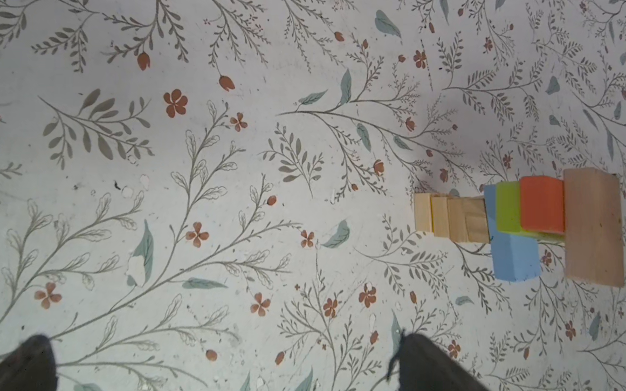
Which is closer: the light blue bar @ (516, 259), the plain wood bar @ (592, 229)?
It's the plain wood bar.
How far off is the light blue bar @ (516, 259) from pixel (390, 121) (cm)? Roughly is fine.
About 13 cm.
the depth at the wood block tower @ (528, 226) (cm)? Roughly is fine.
Close to 26 cm.
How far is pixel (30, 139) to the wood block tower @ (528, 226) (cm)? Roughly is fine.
Roughly 29 cm.
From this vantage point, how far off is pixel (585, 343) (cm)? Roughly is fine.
I'd estimate 48 cm.
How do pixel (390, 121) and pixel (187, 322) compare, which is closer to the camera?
Pixel (187, 322) is nearer the lens.
